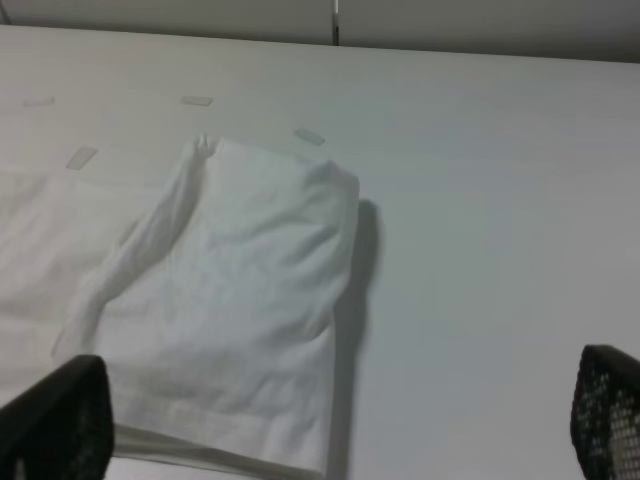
The camera sees point <192, 132> at a depth of 0.588 metres.
Out of point <210, 458> and point <306, 101>, closest to the camera is point <210, 458>.
The 3D distance between point <393, 173> and point <306, 101> comes to 0.139 metres.
